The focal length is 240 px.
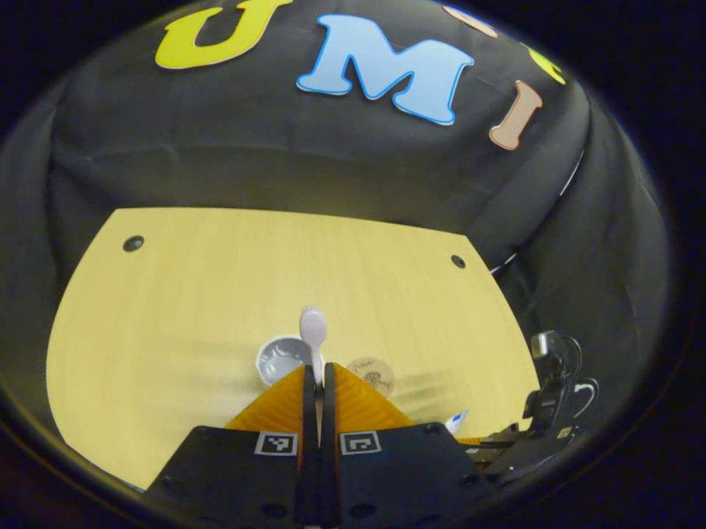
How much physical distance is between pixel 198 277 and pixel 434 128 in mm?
736

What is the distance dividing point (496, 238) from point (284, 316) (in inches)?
33.40

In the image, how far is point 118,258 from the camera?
1.119ft

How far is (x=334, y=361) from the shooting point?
38.2cm

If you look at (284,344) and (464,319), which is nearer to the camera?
(284,344)

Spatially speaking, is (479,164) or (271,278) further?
(479,164)

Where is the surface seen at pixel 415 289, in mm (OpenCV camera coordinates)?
(160, 69, 572)

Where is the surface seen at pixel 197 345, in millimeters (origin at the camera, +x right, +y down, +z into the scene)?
(-258, 160, 310)

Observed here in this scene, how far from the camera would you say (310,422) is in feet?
0.246

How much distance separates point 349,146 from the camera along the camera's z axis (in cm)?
55.0

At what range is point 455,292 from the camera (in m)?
0.610

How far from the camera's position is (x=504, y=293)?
0.823 m

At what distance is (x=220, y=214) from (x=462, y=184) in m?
0.760

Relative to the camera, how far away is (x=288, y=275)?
485 mm

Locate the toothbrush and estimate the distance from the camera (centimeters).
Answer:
(313, 330), 14.0 centimeters

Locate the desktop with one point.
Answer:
(172, 294)

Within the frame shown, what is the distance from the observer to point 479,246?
0.868 meters

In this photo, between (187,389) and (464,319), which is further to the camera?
(464,319)

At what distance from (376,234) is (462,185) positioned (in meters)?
0.366
